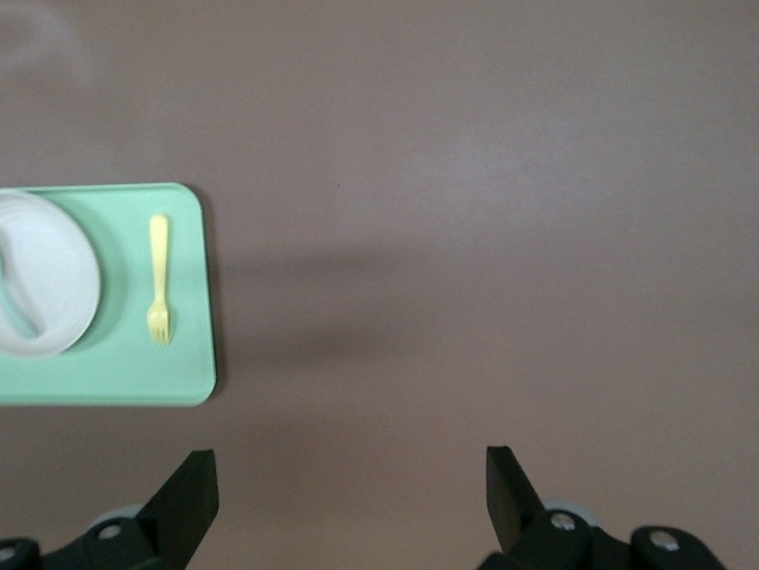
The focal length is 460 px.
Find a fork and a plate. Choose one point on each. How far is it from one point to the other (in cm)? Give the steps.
Fork: at (159, 279), depth ≈ 54.2 cm
Plate: at (48, 290), depth ≈ 55.4 cm
Gap in the image plane ≈ 14.4 cm
Depth gap = 55.4 - 54.2 = 1.2 cm
Distance = √(gap in the image plane² + depth gap²) = √(14.4² + 1.2²) = 14.4 cm
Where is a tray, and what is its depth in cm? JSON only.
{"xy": [142, 380], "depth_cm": 56.5}
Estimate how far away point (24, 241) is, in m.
0.541
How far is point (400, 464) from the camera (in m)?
0.561
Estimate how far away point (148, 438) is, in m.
0.582
